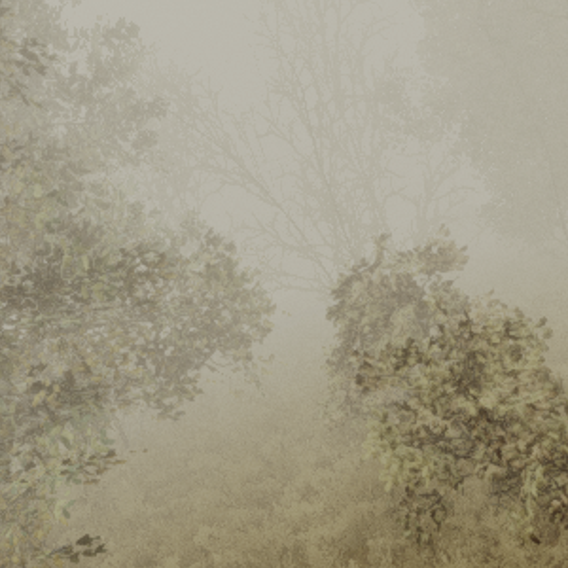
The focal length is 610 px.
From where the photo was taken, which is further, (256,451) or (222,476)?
(256,451)

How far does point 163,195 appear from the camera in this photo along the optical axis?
75.6 feet

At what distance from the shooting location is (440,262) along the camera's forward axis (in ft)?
32.9

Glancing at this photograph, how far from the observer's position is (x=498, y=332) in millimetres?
5688

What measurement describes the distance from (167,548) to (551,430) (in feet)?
17.6

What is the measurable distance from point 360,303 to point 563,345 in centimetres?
421

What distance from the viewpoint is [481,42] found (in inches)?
676

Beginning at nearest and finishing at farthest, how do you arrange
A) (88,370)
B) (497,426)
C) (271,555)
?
(497,426) → (271,555) → (88,370)

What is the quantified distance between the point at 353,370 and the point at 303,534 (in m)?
3.85

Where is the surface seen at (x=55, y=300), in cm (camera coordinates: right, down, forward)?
(-283, 27, 781)

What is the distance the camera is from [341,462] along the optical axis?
9.21 m

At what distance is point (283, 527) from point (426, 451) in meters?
2.58

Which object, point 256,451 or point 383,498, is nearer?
point 383,498

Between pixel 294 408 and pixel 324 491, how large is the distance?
13.8 feet

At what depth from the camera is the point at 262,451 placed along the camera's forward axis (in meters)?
11.4

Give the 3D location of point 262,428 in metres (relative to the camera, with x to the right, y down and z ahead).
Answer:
(-0.44, 3.14, 12.62)

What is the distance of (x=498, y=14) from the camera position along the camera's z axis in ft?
60.1

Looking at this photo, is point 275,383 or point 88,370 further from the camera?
point 275,383

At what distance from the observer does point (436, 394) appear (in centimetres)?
555

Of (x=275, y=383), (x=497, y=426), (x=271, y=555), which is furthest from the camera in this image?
(x=275, y=383)

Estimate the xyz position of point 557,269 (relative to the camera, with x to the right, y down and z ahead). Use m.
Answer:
(8.61, -0.34, 18.88)

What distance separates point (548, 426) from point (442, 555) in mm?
1902
